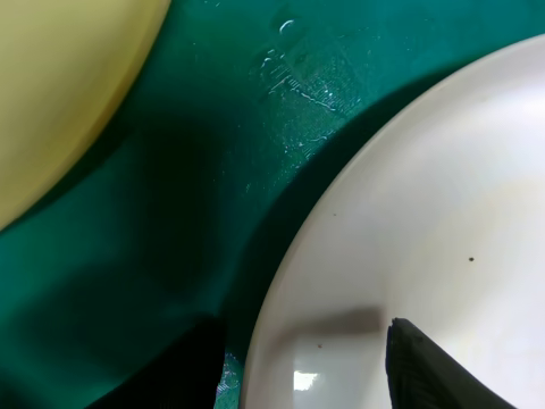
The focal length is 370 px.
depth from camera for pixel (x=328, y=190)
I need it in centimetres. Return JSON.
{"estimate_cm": 8.7}

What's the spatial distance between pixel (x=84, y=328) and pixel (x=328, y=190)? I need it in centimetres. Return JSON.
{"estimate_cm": 6.9}

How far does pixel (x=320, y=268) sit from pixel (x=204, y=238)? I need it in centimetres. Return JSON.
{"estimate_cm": 3.0}

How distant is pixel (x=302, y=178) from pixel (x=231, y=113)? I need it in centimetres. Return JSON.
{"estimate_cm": 2.4}

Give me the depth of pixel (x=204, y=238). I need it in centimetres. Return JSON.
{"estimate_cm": 9.4}

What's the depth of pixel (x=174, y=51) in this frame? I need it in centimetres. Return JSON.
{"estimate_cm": 8.6}

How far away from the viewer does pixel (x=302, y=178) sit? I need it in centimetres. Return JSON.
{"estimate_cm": 9.5}

